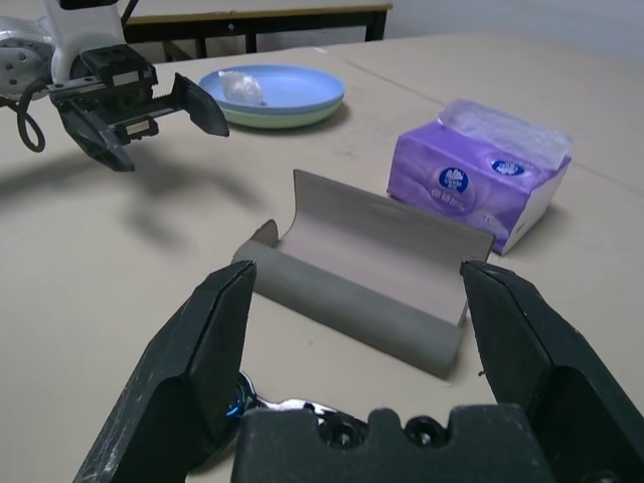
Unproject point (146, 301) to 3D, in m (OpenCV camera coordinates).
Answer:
(-0.110, 0.039, 0.255)

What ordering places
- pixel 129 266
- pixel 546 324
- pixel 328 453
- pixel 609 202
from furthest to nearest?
pixel 609 202 > pixel 129 266 > pixel 546 324 > pixel 328 453

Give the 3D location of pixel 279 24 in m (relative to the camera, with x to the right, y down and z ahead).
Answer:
(-0.112, -0.645, 1.181)

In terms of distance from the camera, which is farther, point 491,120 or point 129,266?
point 491,120

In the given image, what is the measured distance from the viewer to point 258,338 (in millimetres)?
238

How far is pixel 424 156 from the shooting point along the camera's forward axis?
33.3 cm

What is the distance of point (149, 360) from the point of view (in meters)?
0.08

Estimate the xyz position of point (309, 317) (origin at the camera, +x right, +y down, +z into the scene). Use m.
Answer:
(-0.005, 0.049, 0.254)

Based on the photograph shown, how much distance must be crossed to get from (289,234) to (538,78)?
2.261ft

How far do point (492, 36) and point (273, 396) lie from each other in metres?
1.18

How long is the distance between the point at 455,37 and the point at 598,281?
91.6 cm

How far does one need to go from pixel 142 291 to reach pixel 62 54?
18.6cm

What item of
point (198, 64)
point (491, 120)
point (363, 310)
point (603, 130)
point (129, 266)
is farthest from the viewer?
point (198, 64)

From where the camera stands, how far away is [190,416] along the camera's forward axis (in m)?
0.08

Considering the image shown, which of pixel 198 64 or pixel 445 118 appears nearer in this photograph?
pixel 445 118

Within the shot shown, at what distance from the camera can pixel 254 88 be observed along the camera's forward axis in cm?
47.6

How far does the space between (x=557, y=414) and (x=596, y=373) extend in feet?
0.04

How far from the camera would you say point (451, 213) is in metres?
0.33

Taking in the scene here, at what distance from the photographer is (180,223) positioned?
32.3 cm

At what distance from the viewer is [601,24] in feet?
3.48

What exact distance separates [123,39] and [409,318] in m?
0.30

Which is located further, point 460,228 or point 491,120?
point 491,120

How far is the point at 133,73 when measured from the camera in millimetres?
286
